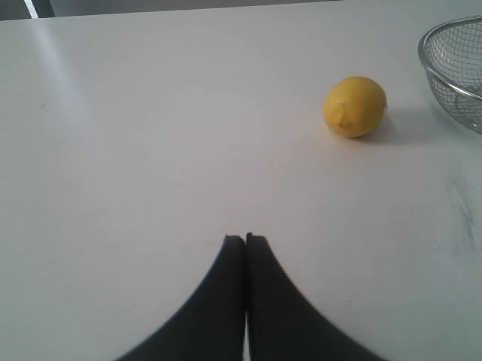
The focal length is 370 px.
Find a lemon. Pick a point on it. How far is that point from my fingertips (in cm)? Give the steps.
Where the fingertips would meet: pixel (245, 262), depth: about 12.0 cm
Lemon: pixel (355, 106), depth: about 33.7 cm
Ahead = object depth - fingertip depth = 33.7 - 12.0 = 21.7 cm
Right of the fingertips: about 10.3 cm
Down from the fingertips: about -8.4 cm
Total distance = sqrt(ahead^2 + right^2 + down^2) = sqrt(21.7^2 + 10.3^2 + (-8.4)^2) = 25.4 cm
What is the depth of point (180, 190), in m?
0.321
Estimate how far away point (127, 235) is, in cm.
28.6
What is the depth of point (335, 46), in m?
0.529
